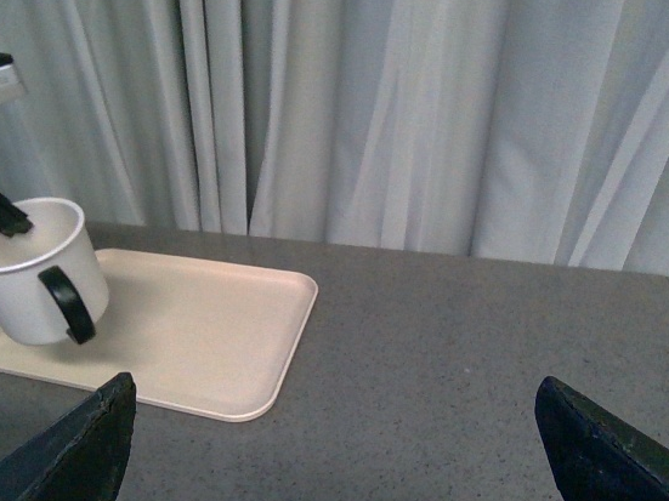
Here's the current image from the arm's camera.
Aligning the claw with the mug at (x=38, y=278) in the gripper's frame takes 202 mm left and 108 mm down.
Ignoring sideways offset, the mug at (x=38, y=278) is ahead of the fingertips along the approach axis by 235 mm.
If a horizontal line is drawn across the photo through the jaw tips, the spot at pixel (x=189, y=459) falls below it.
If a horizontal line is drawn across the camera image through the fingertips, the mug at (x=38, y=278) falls above it.
